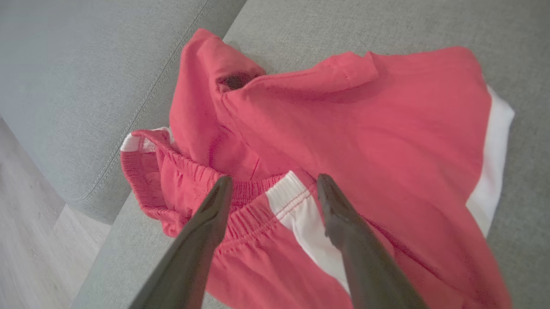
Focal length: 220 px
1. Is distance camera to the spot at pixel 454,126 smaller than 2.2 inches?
No.
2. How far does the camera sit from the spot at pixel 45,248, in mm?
833 millimeters.
